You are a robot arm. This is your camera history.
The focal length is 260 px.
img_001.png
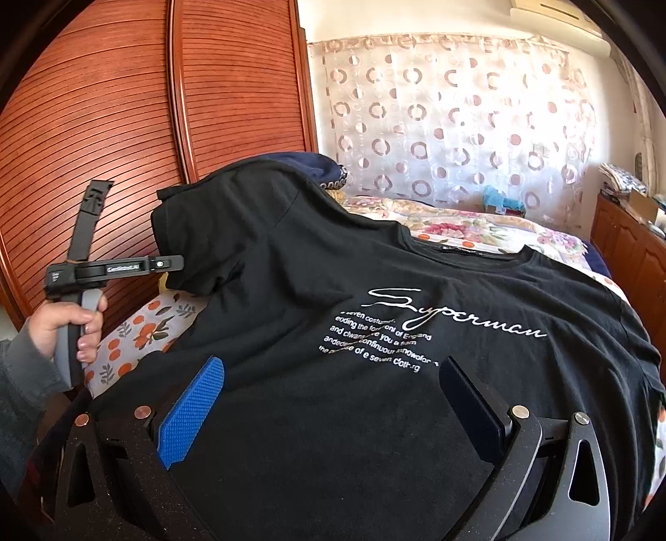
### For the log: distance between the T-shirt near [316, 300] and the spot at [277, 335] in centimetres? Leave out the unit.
7.2

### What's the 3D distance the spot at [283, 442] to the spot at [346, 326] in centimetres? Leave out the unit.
15.7

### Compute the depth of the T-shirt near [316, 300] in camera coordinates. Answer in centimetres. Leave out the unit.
34.5

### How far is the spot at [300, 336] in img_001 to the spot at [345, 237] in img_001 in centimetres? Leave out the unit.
22.7

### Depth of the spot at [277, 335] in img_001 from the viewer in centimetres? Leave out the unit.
30.9

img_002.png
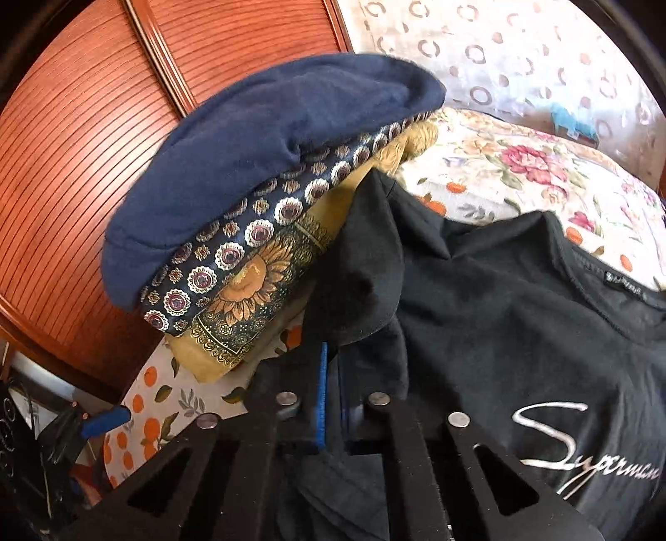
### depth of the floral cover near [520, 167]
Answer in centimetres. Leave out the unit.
61.4

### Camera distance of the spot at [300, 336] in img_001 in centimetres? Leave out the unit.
29.8

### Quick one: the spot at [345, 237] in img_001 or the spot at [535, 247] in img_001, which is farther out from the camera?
spot at [535, 247] in img_001

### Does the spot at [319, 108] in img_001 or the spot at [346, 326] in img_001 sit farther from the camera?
spot at [319, 108] in img_001

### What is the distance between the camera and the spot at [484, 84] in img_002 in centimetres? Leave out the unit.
106.9

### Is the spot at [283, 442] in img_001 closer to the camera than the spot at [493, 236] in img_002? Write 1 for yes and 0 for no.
1

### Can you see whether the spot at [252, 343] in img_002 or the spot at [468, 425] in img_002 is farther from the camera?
spot at [252, 343] in img_002

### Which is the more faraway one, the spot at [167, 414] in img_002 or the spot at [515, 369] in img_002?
spot at [167, 414] in img_002

